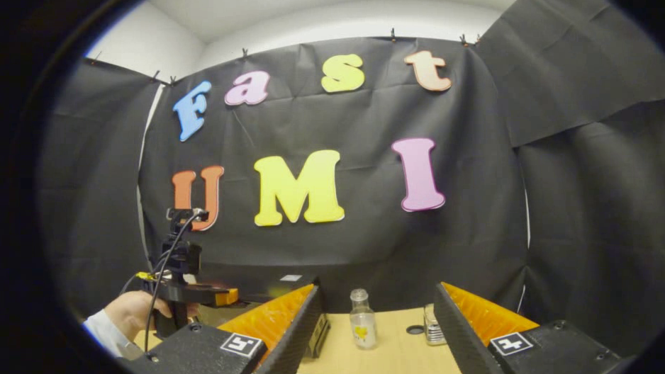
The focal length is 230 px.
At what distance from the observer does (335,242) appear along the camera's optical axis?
79.2cm

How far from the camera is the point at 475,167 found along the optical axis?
741 millimetres

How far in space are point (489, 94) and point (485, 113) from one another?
0.454 feet

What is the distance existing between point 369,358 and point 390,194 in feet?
1.955

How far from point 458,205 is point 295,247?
0.620 m

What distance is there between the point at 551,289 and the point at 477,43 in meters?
1.388

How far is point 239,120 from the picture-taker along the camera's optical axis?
0.947 metres

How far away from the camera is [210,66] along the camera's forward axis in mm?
1042

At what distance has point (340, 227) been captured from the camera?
0.799 metres

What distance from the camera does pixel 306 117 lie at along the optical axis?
2.964 feet

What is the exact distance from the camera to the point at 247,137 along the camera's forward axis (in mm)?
925

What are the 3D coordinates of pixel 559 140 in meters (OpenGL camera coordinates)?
(0.712, 0.193, -0.447)

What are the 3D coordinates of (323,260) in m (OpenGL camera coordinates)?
(-0.039, -0.295, -0.787)

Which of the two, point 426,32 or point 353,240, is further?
point 426,32

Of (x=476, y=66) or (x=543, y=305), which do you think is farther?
(x=476, y=66)

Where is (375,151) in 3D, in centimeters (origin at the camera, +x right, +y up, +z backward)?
(15.4, 14.7, -82.7)

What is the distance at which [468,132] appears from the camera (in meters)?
0.776

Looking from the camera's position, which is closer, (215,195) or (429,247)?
(429,247)

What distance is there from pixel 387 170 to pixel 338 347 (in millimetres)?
669

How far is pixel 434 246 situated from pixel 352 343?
1.525ft

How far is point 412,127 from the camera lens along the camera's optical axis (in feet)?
2.709
